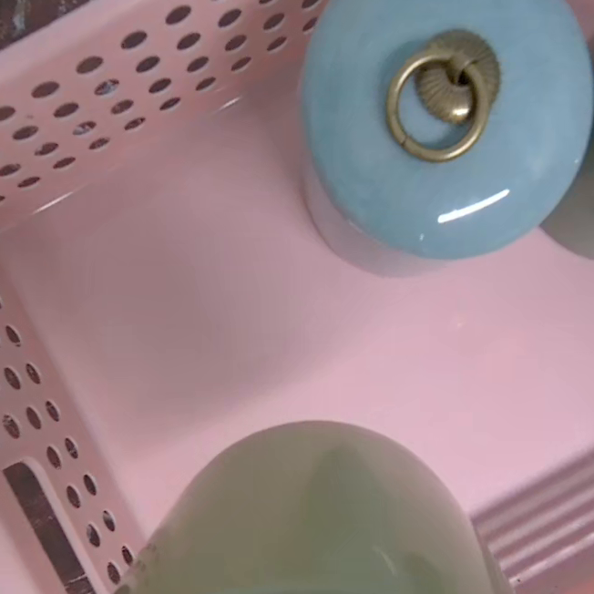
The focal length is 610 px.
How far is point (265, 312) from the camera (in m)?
0.25
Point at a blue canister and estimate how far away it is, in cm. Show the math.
Position in the image: (448, 92)
Endpoints: (302, 110), (593, 97)
Size in pixels = √((593 − 302)² + (110 − 97)²) = 291 px
Physical size ≈ 7.8 cm
Depth = focal length × physical size / size in pixels = 610 × 7.8 / 291 = 16.4 cm
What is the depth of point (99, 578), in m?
0.21
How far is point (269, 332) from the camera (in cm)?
25.2
